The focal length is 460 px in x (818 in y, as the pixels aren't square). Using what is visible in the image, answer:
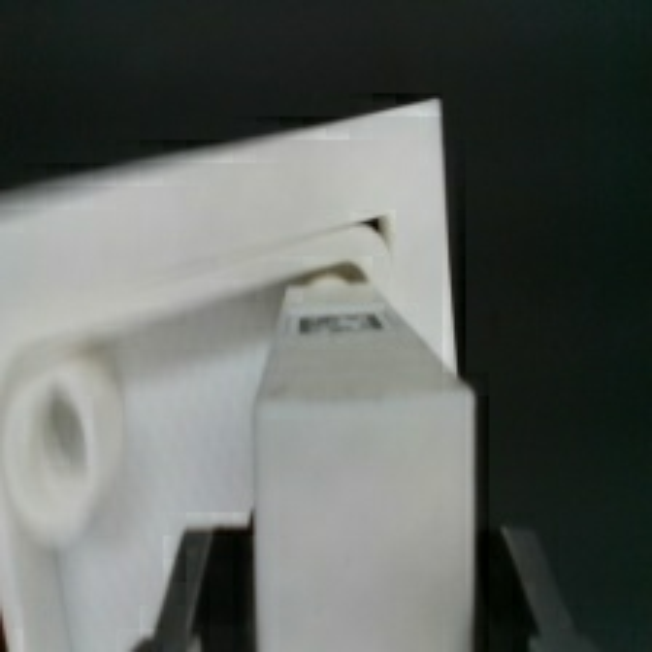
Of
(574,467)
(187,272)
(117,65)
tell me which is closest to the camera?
(187,272)

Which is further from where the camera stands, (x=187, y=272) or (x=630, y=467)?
(x=630, y=467)

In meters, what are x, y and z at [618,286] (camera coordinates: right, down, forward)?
(0.126, -0.008, 0.202)

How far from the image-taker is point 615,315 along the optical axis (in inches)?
7.99

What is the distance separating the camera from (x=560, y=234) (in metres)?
0.199

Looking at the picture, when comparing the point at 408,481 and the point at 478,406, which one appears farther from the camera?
the point at 478,406

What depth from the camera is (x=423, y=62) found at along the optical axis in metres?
0.190

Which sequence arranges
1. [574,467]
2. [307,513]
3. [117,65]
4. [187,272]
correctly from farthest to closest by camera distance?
[574,467] → [117,65] → [187,272] → [307,513]

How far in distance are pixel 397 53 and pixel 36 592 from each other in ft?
0.628

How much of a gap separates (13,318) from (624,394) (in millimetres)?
246

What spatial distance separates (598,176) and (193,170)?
0.548 ft

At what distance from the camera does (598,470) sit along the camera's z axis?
0.680 feet

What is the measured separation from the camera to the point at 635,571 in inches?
8.32

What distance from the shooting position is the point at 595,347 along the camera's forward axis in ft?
0.667

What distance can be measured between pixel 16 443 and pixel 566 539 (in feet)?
0.738

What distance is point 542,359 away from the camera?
0.664 feet

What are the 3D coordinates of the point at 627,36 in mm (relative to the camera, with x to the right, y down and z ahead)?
(126, -68, 195)

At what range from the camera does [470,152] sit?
194mm

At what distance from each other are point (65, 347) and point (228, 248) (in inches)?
2.43

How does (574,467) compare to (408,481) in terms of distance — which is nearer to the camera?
(408,481)

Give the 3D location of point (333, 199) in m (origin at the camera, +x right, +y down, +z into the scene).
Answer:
(0.001, -0.025, 0.165)

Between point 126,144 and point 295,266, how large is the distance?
0.254 ft

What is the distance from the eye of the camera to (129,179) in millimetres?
159
